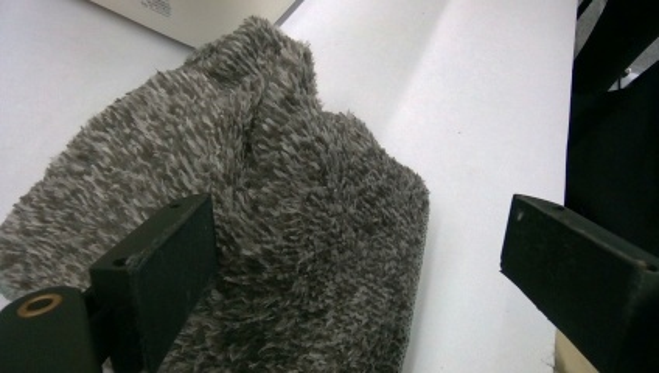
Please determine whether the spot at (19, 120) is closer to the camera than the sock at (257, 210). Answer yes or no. No
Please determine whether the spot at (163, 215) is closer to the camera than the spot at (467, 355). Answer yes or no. Yes
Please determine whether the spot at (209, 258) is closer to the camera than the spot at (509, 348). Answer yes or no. Yes
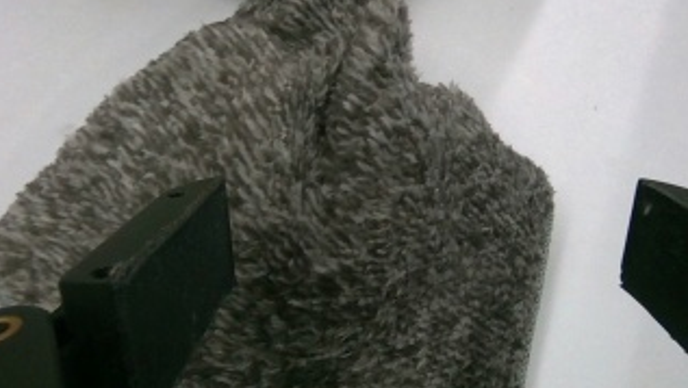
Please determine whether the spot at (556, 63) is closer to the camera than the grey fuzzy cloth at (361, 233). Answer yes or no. No
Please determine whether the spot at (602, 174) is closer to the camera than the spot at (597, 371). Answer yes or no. No
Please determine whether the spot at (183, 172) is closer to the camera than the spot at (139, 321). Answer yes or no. No
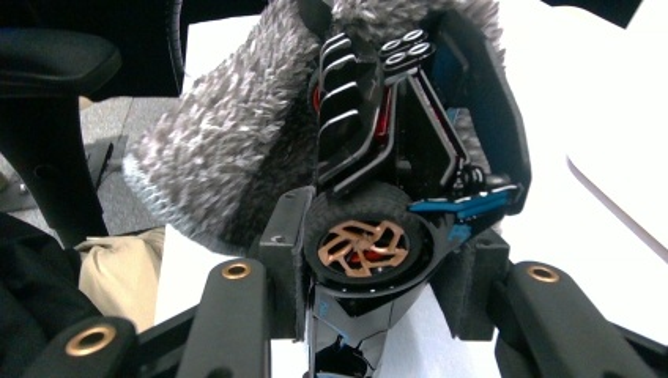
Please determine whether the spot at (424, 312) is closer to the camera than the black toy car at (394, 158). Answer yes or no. No
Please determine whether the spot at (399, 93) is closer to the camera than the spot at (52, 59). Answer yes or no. Yes
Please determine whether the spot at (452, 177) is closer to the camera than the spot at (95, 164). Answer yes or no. Yes
